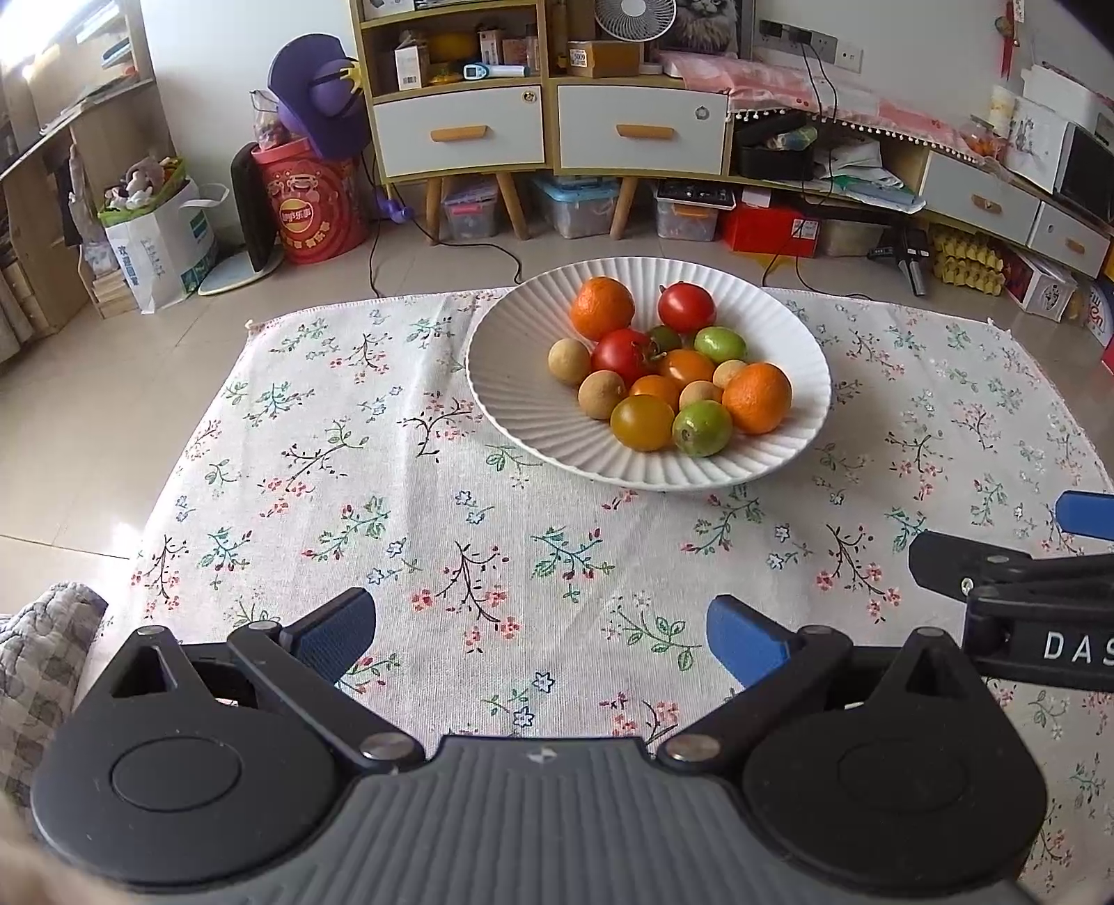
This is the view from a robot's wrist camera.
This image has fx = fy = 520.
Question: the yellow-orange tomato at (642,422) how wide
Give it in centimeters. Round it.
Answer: roughly 3 centimeters

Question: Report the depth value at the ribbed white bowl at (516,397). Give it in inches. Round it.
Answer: roughly 11 inches

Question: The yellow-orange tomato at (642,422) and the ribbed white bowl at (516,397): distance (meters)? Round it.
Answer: roughly 0.07 meters

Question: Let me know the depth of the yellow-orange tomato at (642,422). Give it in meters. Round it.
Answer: roughly 0.24 meters

